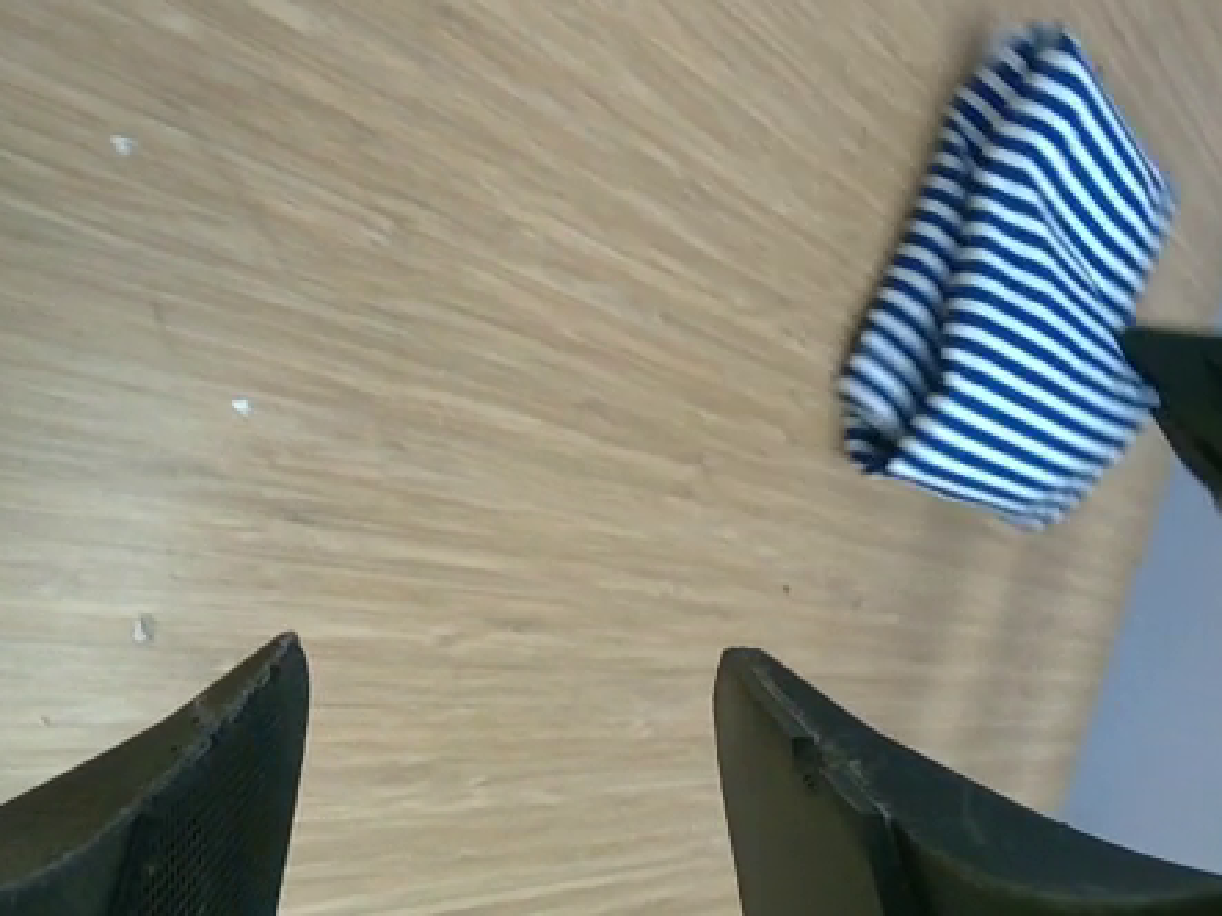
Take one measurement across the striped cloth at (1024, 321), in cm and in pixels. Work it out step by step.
Real size ≈ 17.5 cm
Edge pixels: (952, 498), (1113, 104)
Size in the image = √((1113 - 952)² + (498 - 104)²) = 426 px
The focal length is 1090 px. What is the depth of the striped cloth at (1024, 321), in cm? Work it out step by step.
Depth = focal length · real size / size in the image = 1090 · 17.5 / 426 = 44.8 cm
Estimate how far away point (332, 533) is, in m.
0.27
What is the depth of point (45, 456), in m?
0.22
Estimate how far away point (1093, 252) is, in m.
0.47
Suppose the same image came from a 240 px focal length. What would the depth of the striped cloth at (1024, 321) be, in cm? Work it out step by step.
Depth = focal length · real size / size in the image = 240 · 17.5 / 426 = 9.9 cm
